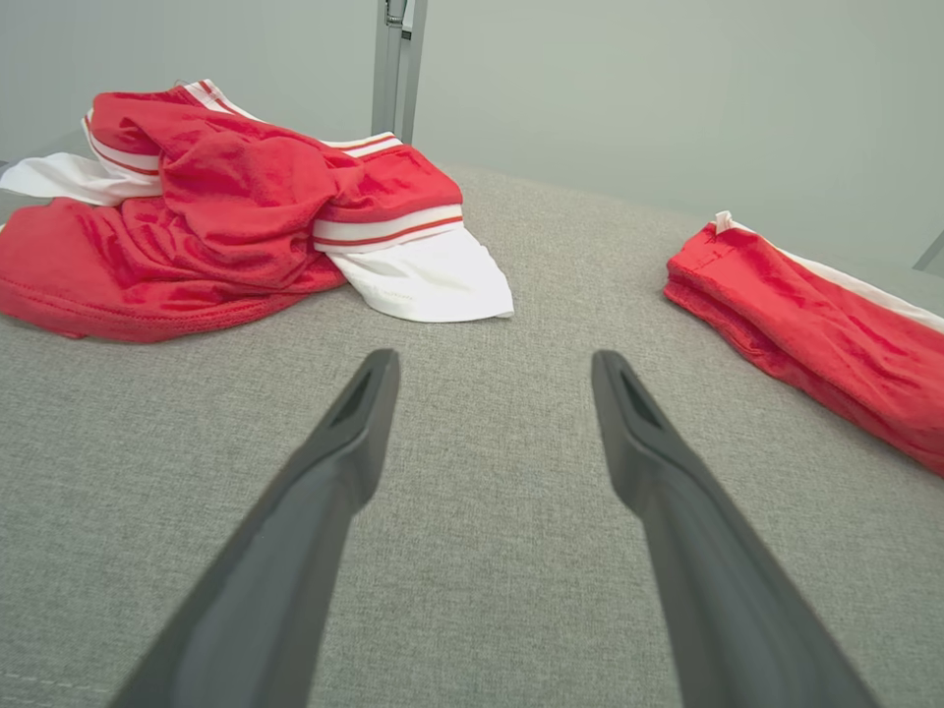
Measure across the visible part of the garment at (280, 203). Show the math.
Physical size ≈ 23.6 cm
Opposite edges: (8, 222), (459, 192)
Size in the image = √((459 − 8)² + (222 − 192)²) = 452 px
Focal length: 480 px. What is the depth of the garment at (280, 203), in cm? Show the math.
Depth = focal length × physical size / size in the image = 480 × 23.6 / 452 = 25.1 cm
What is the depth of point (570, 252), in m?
0.347
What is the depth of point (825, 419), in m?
0.269
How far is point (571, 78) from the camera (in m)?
0.670
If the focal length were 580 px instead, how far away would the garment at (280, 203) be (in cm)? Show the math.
Depth = focal length × physical size / size in the image = 580 × 23.6 / 452 = 30.3 cm
